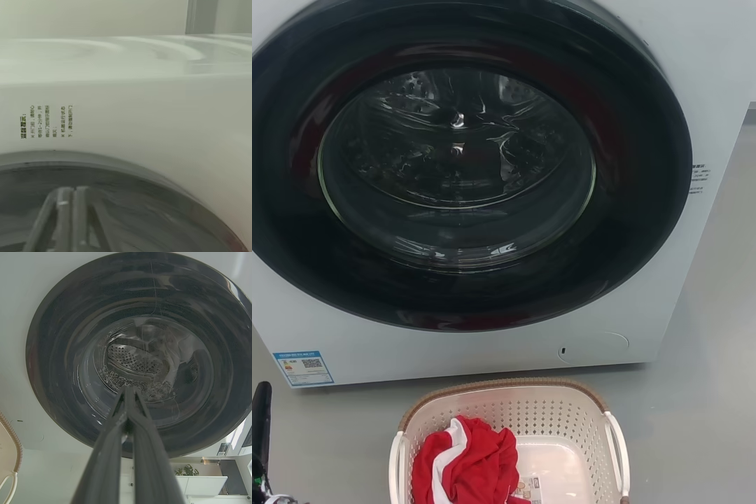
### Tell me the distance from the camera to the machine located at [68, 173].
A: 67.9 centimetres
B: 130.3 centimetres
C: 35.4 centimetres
C

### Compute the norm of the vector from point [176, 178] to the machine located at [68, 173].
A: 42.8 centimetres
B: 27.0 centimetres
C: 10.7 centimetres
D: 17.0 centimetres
C

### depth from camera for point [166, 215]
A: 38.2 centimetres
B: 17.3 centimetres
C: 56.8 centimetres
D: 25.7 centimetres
A

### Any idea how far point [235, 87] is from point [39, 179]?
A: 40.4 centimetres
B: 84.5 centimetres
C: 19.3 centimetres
C

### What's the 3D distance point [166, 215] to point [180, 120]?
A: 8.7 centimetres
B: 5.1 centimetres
A

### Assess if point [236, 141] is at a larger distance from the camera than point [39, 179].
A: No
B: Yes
B

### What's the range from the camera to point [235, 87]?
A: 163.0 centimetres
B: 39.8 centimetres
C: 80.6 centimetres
B

